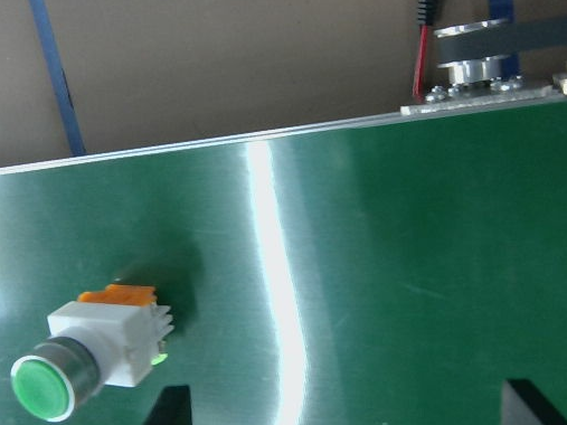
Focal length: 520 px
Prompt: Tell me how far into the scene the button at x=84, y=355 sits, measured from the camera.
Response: 21.3 centimetres

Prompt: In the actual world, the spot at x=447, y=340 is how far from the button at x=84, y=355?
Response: 14.5 centimetres

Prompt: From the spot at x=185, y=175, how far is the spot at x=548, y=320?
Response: 15.2 centimetres

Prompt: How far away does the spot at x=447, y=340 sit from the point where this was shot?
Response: 19.9 centimetres

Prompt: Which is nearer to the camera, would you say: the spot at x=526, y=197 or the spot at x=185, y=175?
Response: The spot at x=526, y=197

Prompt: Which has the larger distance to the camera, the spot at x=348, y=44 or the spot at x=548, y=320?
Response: The spot at x=348, y=44

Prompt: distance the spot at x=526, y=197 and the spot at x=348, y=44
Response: 11.7 centimetres

